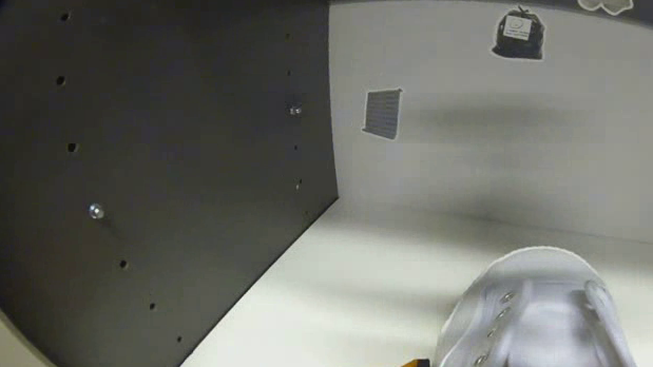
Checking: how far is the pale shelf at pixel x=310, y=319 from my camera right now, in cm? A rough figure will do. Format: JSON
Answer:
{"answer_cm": 20}
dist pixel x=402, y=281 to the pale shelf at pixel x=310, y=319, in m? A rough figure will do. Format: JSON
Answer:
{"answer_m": 0.07}
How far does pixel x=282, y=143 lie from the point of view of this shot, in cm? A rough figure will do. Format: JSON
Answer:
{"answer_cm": 24}
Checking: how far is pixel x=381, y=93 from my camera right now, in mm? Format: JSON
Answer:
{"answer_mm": 263}
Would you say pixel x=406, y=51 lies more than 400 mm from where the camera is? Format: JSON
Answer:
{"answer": false}
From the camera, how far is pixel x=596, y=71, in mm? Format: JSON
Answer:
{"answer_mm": 166}
